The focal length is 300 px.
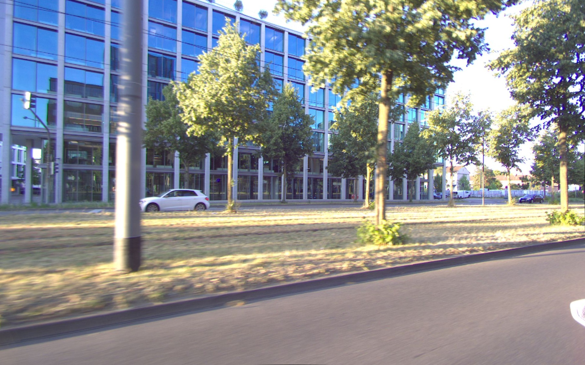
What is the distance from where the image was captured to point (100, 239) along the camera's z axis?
722cm

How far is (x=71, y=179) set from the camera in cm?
3341

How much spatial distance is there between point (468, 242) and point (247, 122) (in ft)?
46.4

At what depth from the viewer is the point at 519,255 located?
682 cm

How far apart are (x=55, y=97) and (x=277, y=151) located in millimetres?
23789

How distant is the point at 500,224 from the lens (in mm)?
11038

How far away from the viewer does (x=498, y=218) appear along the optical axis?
14.1 metres

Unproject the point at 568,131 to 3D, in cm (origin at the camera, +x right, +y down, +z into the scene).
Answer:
(1259, -235, 1379)

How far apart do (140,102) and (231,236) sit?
4415 mm

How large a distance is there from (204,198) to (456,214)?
13993 millimetres

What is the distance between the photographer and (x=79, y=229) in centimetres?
869

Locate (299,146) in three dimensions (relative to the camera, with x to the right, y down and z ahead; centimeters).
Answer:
(49, -407, 3290)

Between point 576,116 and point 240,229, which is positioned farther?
point 576,116

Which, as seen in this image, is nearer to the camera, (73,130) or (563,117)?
(563,117)

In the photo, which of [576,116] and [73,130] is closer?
[576,116]

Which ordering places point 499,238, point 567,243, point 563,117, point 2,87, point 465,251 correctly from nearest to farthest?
1. point 465,251
2. point 499,238
3. point 567,243
4. point 563,117
5. point 2,87

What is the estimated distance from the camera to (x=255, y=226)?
997 centimetres

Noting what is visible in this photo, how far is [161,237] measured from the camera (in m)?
7.58

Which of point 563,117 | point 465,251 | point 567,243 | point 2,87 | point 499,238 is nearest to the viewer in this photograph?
point 465,251

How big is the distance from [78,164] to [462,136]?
39.9 meters

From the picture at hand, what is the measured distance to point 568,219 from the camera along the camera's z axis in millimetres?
11548

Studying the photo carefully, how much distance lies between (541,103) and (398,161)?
3063 centimetres

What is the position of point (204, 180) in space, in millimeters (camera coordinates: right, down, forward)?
(-11663, -479, 38807)
